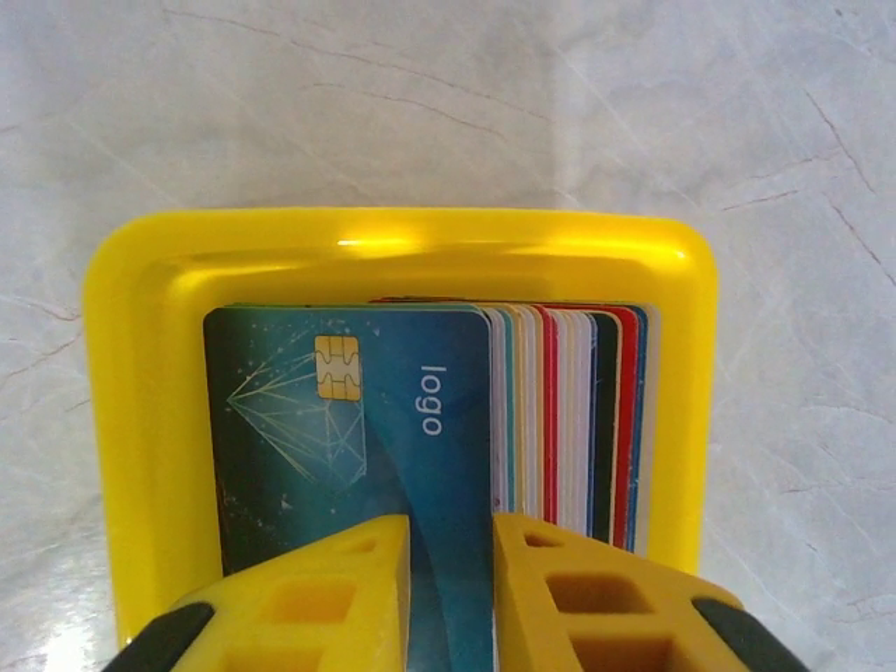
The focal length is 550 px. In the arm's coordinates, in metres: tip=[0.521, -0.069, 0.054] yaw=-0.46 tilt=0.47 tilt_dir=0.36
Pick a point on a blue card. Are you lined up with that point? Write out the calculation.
Blue card: at (350, 412)
Where the gripper would land: (450, 545)
Offset right in the picture ≈ -0.016 m
Offset up in the picture ≈ 0.022 m
Picture right, in the arm's axes = (cos(yaw), sin(yaw)) = (cos(-0.46), sin(-0.46)) = (0.896, -0.444)
Picture up, in the arm's axes = (-sin(yaw), cos(yaw)) = (0.444, 0.896)
Move = offset right * picture right + offset up * picture up = -0.016 * (0.896, -0.444) + 0.022 * (0.444, 0.896) = (-0.005, 0.027) m
New position = tip + move = (0.521, -0.069) + (-0.005, 0.027) = (0.516, -0.042) m
Length of the move = sqrt((-0.005)^2 + 0.027^2) = 0.027 m
Lined up (within 0.02 m)? 0.027 >= 0.02, so no
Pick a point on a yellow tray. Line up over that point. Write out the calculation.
Yellow tray: at (163, 272)
Where the gripper would land: (450, 545)
Offset right in the picture ≈ -0.045 m
Offset up in the picture ≈ 0.047 m
Picture right, in the arm's axes = (cos(yaw), sin(yaw)) = (cos(-0.46), sin(-0.46)) = (0.896, -0.444)
Picture up, in the arm's axes = (-sin(yaw), cos(yaw)) = (0.444, 0.896)
Move = offset right * picture right + offset up * picture up = -0.045 * (0.896, -0.444) + 0.047 * (0.444, 0.896) = (-0.019, 0.062) m
New position = tip + move = (0.521, -0.069) + (-0.019, 0.062) = (0.502, -0.007) m
Length of the move = sqrt((-0.019)^2 + 0.062^2) = 0.065 m
Lined up to begin with (within 0.02 m)? 0.065 >= 0.02, so no
